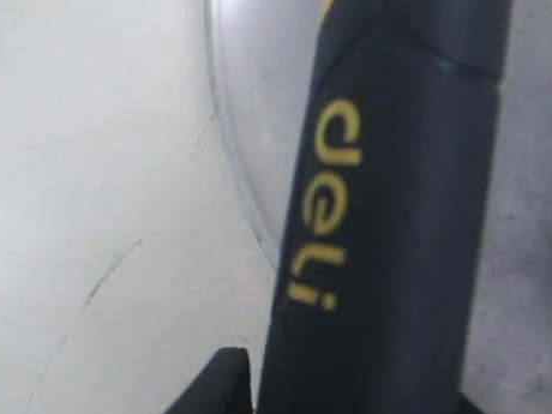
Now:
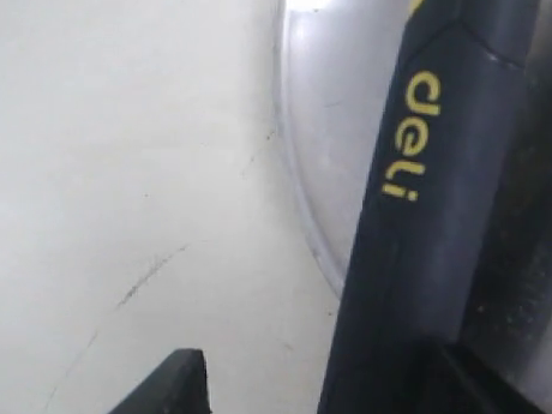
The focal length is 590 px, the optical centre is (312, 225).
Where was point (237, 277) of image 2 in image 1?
[192, 270]
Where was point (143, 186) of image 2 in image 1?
[97, 179]
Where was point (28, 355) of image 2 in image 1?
[3, 362]
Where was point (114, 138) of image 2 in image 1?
[66, 131]
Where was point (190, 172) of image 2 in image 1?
[140, 161]
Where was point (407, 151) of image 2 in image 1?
moved
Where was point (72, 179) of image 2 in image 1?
[31, 177]
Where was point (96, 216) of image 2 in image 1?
[56, 214]
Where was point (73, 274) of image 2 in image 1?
[39, 275]
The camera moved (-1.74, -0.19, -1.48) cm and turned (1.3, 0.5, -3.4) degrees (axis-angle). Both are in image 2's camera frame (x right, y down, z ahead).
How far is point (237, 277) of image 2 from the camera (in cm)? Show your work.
Match in image 1: (192, 270)
Lens distortion: small
Without the rotation = (192, 270) rotated by (-1.3, -0.5, 3.4) degrees = (184, 276)
Disparity in x = 184 - 237 = -53 px
Pixels from centre = 184 - 312 = -128 px
Depth = (focal length * move right - pixels from centre * move ahead) / disparity = (590 * (-1.74) - (-128) * (-1.48)) / (-53) = (-1026.6 - 189.44) / (-53) = -1216.04 / (-53) = 22.9 cm
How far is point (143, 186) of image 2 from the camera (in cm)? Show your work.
Match in image 1: (97, 179)
Lens distortion: small
Without the rotation = (97, 179) rotated by (-1.3, -0.5, 3.4) degrees = (94, 179)
Disparity in x = 94 - 143 = -49 px
Pixels from centre = 94 - 312 = -218 px
Depth = (focal length * move right - pixels from centre * move ahead) / disparity = (590 * (-1.74) - (-218) * (-1.48)) / (-49) = (-1026.6 - 322.64) / (-49) = -1349.24 / (-49) = 27.5 cm
